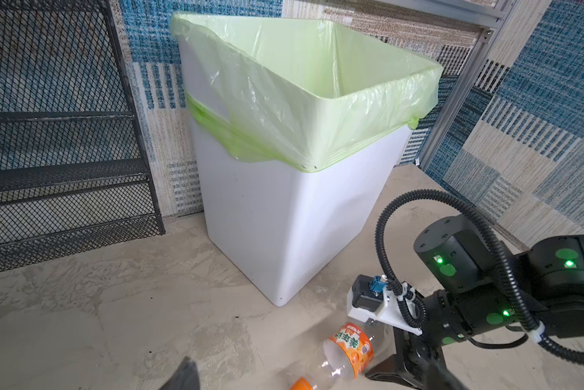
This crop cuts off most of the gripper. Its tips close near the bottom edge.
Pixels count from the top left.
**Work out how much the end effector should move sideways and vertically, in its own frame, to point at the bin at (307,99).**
left: 0.1 centimetres and up: 7.9 centimetres

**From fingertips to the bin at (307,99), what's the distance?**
roughly 17.5 centimetres

